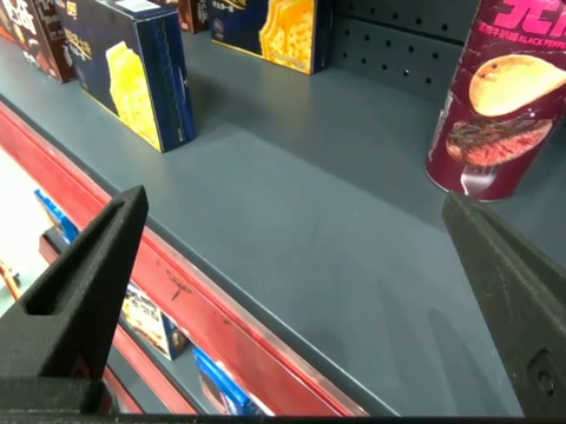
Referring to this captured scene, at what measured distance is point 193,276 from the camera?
0.813 ft

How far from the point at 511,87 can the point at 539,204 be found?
0.359 ft

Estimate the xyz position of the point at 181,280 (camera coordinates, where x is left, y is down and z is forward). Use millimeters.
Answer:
(69, 46, 257)

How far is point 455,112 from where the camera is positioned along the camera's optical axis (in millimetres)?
283

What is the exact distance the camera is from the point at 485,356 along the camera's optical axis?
8.56 inches

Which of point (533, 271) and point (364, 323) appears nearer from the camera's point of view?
point (533, 271)

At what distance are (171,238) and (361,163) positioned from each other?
16.8 centimetres

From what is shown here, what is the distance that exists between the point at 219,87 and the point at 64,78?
17.5 cm

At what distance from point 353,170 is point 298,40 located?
19.9 centimetres

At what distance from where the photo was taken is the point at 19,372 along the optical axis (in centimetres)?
6.3

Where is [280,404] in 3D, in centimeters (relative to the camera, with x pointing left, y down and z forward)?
(0.2, 11.6, 23.2)

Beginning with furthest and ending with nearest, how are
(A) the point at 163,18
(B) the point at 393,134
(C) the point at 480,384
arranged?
(B) the point at 393,134 → (A) the point at 163,18 → (C) the point at 480,384

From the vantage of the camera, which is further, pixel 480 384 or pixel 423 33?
pixel 423 33

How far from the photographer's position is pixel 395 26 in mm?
401

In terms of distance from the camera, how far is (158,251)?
266mm

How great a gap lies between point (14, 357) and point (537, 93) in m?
0.293

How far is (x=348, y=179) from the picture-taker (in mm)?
315

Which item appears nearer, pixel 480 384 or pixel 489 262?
pixel 489 262

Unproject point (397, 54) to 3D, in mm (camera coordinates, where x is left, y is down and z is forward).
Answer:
(-121, -167, 412)

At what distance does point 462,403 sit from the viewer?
0.198 meters

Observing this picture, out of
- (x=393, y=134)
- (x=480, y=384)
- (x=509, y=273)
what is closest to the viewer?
(x=509, y=273)

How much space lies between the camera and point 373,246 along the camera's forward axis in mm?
268

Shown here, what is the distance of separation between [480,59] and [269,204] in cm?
17.3
